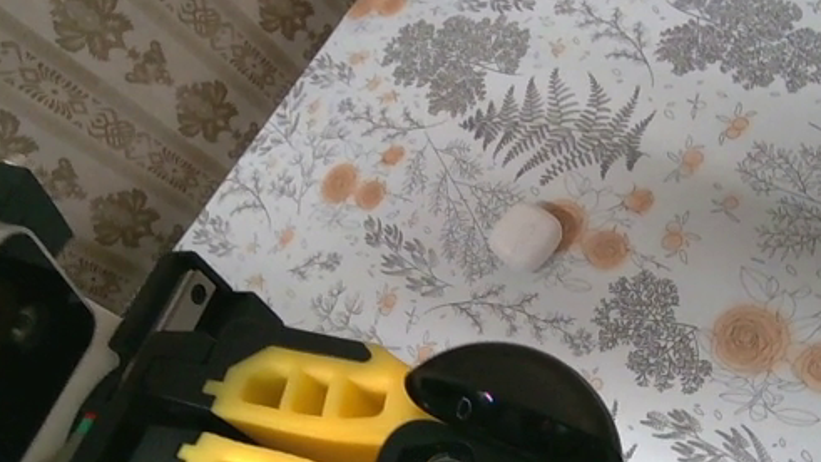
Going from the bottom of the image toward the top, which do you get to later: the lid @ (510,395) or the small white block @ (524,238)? the small white block
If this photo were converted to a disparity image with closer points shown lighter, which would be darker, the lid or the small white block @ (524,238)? the small white block
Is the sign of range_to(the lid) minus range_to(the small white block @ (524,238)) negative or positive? negative
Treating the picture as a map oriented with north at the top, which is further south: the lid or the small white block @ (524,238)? the lid
